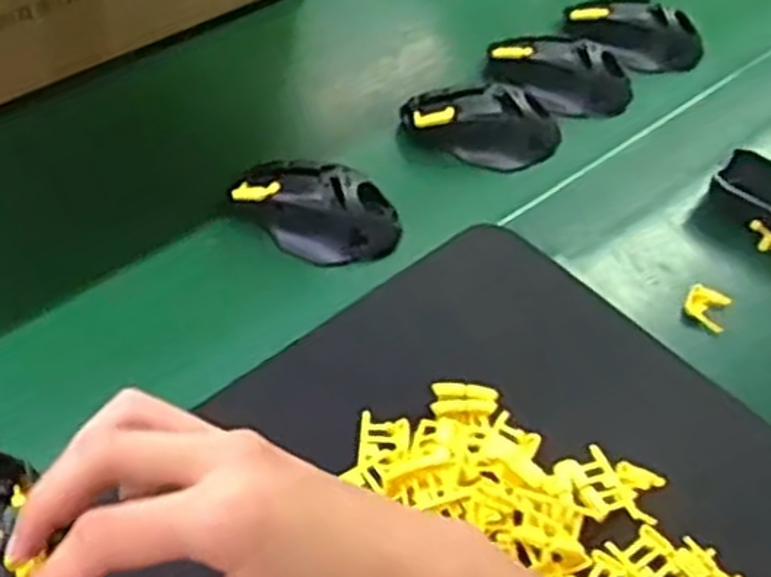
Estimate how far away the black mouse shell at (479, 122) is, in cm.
70.1
